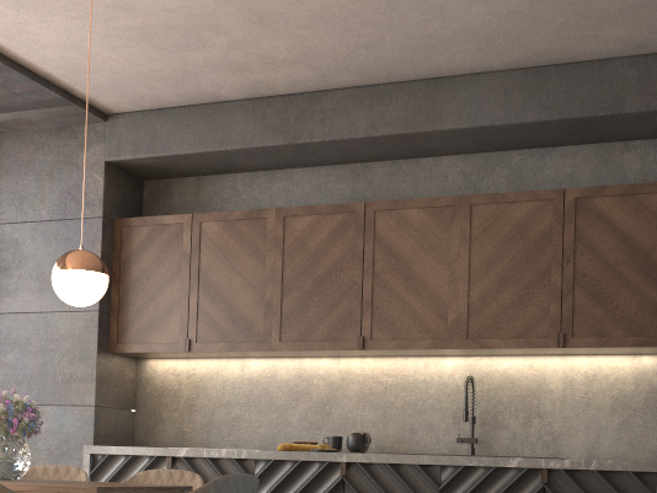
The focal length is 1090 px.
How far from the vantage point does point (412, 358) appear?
21.4ft

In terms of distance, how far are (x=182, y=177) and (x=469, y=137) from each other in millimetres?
2018

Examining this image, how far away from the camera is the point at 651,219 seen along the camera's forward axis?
588 cm

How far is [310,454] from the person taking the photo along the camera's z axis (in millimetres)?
6002

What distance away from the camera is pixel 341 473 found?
19.4ft

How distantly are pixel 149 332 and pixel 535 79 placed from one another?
2.73 m

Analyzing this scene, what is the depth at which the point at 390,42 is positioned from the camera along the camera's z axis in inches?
230

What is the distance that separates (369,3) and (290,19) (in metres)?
0.42

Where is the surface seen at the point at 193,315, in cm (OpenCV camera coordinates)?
(-83, 42, 671)

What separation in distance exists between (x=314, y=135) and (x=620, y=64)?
5.62ft

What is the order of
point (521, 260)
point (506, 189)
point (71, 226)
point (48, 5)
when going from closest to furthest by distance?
point (48, 5) → point (521, 260) → point (506, 189) → point (71, 226)

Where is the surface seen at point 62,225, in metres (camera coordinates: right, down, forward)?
(-1.71, -0.13, 7.02)

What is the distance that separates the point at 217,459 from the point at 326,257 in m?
1.35

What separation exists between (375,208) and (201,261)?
3.78 ft

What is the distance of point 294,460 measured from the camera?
615 centimetres

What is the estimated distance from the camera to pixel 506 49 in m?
5.90

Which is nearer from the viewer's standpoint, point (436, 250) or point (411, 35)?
point (411, 35)

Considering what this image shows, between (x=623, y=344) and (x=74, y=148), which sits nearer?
(x=623, y=344)

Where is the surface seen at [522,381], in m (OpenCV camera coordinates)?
(1.12, 0.78, 6.28)

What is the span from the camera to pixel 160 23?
565 cm

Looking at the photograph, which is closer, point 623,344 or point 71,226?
point 623,344

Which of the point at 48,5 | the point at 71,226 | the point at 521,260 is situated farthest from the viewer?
the point at 71,226

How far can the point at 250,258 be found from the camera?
665 cm
